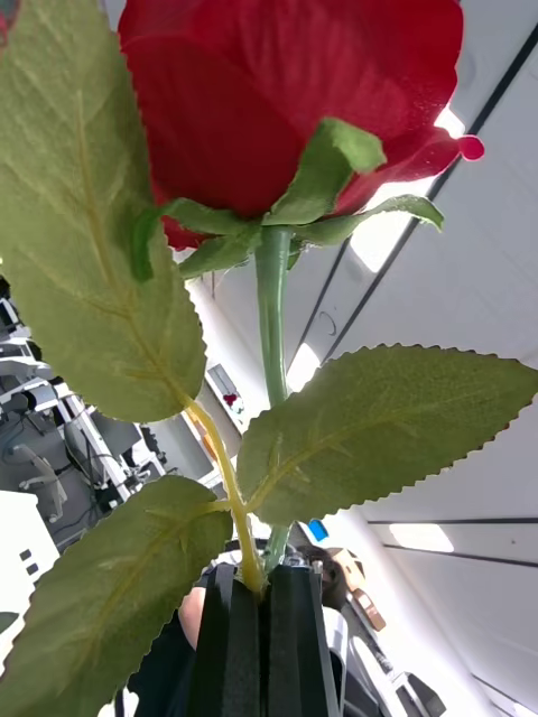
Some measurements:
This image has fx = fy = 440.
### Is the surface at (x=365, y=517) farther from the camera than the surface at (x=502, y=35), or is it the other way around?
the surface at (x=365, y=517)

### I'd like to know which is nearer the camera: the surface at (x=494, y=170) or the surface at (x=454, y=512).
the surface at (x=494, y=170)

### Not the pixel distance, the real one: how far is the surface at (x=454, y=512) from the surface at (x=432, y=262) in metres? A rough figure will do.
2.7 m

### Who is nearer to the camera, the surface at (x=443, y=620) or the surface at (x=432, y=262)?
the surface at (x=432, y=262)

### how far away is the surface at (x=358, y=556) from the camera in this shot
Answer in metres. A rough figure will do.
5.9 m

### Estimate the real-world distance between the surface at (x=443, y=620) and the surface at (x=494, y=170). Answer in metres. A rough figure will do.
5.7 m

